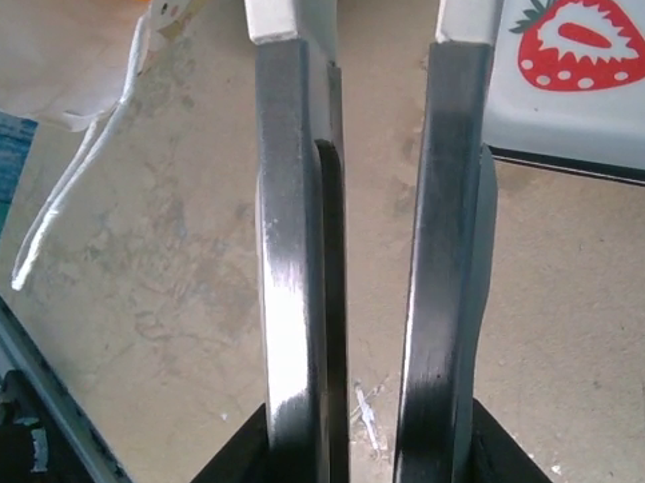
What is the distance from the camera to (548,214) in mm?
223

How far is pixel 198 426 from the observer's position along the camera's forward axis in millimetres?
349

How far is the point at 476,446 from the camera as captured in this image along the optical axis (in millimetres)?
77

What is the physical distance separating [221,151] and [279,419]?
32.7 cm

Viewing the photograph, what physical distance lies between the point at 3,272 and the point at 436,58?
0.644 meters

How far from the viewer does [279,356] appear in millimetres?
77

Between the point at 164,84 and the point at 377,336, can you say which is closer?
the point at 377,336

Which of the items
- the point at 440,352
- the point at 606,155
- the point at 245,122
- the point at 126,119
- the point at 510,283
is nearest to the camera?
the point at 440,352

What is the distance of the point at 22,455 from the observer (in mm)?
440

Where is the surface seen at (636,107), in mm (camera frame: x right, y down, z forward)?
(127, -55, 203)

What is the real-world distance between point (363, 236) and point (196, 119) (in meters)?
0.194

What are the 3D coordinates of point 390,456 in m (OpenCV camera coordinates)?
(0.034, 0.106, 0.253)

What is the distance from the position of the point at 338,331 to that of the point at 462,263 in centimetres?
2.3

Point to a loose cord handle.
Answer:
(39,238)

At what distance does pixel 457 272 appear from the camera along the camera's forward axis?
0.076m

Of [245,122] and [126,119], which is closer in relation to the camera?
[245,122]

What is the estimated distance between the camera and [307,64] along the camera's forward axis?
0.077 m

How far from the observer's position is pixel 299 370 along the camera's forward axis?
7.5cm
